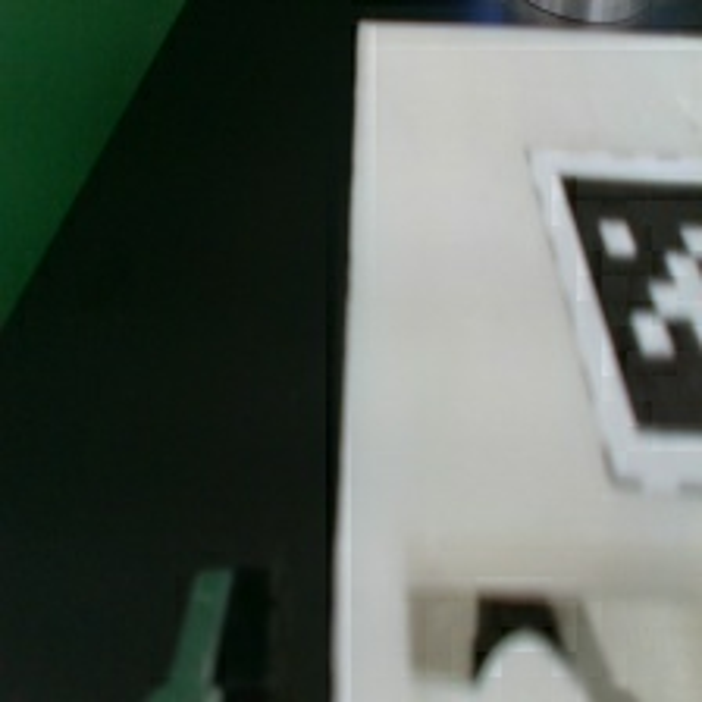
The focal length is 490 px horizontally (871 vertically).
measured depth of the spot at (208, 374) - 0.24 m
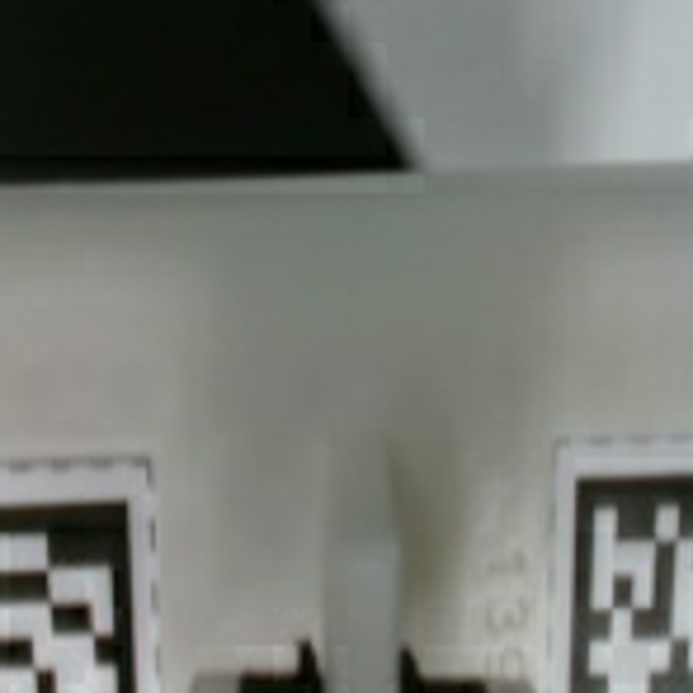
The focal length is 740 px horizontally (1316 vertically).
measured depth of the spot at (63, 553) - 0.08 m
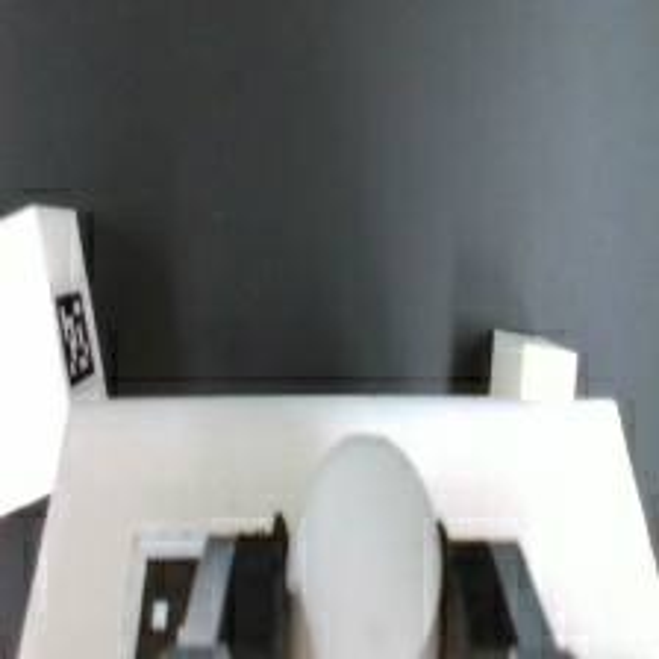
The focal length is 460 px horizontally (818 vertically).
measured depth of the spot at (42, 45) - 0.19 m
